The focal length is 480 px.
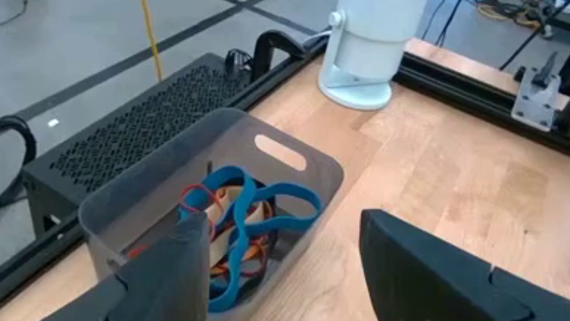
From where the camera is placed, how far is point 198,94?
1.058 meters

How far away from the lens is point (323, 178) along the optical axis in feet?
1.428

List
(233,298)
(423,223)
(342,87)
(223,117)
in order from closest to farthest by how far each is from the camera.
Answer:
1. (233,298)
2. (223,117)
3. (423,223)
4. (342,87)

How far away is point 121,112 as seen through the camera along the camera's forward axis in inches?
37.93

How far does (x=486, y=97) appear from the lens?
2.328 feet

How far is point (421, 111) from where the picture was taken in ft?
2.211

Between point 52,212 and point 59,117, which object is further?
point 59,117

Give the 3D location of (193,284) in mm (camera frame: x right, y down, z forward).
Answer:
(-16, 22, 84)

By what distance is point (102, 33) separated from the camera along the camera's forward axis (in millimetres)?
2316

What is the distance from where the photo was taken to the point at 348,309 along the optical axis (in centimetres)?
41.2

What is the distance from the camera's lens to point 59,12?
7.824 ft

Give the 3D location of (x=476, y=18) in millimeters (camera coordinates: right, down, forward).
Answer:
(1327, -998, 3430)

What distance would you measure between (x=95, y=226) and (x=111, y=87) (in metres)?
1.785

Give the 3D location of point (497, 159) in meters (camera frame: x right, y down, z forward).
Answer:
(0.263, -0.002, 0.623)

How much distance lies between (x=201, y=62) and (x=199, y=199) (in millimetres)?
779

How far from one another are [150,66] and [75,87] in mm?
372

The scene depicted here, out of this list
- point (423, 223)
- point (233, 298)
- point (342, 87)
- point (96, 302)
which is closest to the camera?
point (96, 302)

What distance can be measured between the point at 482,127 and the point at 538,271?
0.781ft

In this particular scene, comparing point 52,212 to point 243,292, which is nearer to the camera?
point 243,292

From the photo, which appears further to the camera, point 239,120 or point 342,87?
point 342,87

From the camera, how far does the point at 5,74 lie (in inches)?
75.30

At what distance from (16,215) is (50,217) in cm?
67.7

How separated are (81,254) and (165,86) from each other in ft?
2.353
